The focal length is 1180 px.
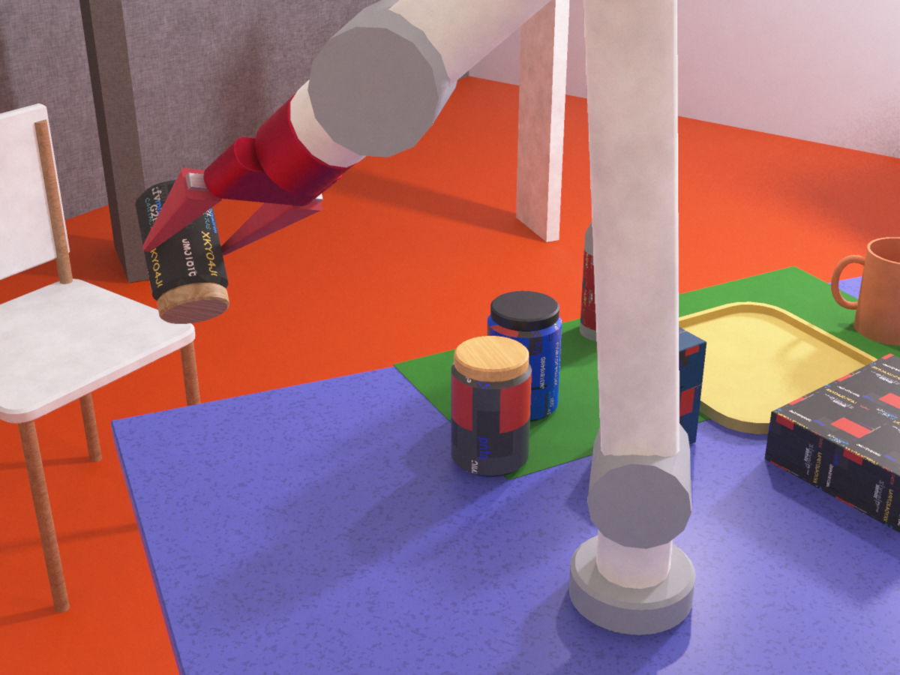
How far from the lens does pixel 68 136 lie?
4.053 meters

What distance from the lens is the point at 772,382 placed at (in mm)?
1397

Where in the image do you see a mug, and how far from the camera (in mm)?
(875, 291), 1475 mm

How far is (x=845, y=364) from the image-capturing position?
143.7 cm

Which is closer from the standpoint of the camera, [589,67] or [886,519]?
[589,67]

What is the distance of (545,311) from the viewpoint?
50.37 inches

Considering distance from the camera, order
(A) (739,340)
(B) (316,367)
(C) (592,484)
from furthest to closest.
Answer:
(B) (316,367) → (A) (739,340) → (C) (592,484)

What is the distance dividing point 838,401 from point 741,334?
0.274 m

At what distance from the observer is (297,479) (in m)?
1.224

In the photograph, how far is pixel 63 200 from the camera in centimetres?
410.8

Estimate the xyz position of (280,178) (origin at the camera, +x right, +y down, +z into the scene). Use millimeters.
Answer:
(-120, -112, 832)

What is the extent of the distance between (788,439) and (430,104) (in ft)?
2.153

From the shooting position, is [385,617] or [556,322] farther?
[556,322]

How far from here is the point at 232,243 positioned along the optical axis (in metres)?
0.978

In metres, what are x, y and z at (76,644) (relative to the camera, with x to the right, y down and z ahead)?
(-0.703, 0.577, 2.213)

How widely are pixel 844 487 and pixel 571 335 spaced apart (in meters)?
0.438

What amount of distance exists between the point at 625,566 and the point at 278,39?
13.339 ft

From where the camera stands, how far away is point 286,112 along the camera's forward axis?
0.811 meters
